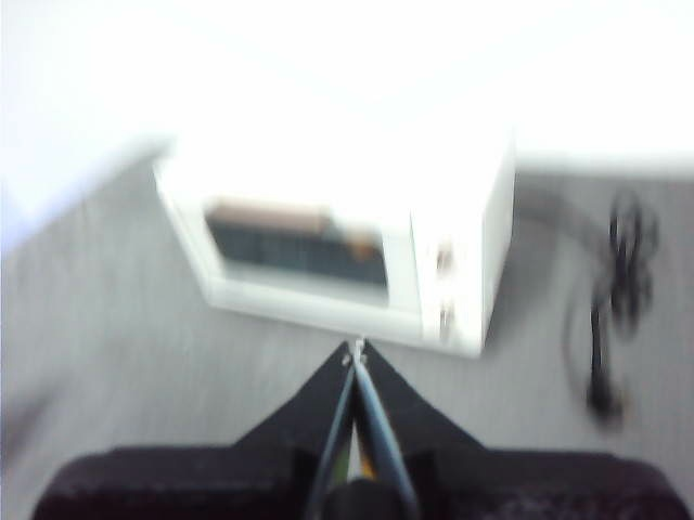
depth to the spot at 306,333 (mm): 596
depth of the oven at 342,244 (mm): 502
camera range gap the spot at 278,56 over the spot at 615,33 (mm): 181
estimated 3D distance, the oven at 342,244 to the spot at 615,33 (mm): 472
